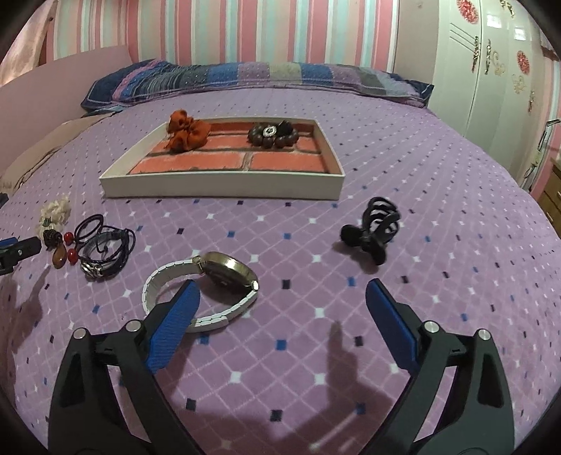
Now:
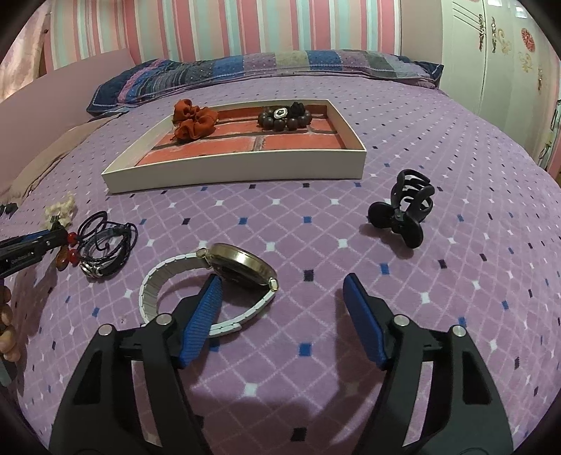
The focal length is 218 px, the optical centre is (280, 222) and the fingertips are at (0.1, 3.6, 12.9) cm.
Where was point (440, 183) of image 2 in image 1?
[413, 206]
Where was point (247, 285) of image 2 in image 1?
[234, 290]
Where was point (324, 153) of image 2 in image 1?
[306, 176]
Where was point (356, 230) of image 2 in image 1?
[329, 247]
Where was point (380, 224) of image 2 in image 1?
[351, 242]
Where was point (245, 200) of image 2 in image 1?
[234, 215]
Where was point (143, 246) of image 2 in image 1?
[141, 251]
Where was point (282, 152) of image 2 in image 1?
[268, 173]
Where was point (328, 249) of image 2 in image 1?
[303, 263]
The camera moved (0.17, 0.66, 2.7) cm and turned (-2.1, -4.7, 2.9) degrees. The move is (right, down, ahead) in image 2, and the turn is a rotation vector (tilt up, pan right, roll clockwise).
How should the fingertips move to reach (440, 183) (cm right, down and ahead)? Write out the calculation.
In image 1: (413, 206)
Lens distortion: too large to triangulate
Estimated depth ≈ 20.7 cm
Right of the camera ≈ 19.4 cm
Down from the camera ≈ -4.7 cm
Offset = (right, down, depth) - fingertips = (19.4, -4.7, 20.7) - (0.1, 3.6, 12.9) = (19.3, -8.3, 7.8) cm
Would closing now pinch that exact spot? no
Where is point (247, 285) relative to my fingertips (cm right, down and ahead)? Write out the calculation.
In image 1: (234, 290)
Lens distortion: small
Corrected for the turn = (234, 290) rotated by (2.1, 4.7, -2.9) degrees = (256, 282)
Parallax in x = 256 - 247 = 9 px, too small to triangulate
Estimated depth ≈ 12.8 cm
Right of the camera = (x - centre x) × depth / focal length = (247 - 280) × 12.8 / 218 = -1.9 cm
Down from the camera = (y - centre y) × depth / focal length = (285 - 222) × 12.8 / 218 = 3.7 cm
Offset = (right, down, depth) - fingertips = (-1.9, 3.7, 12.8) - (0.1, 3.6, 12.9) = (-2.0, 0.1, -0.1) cm
Would closing now pinch that exact spot? maybe
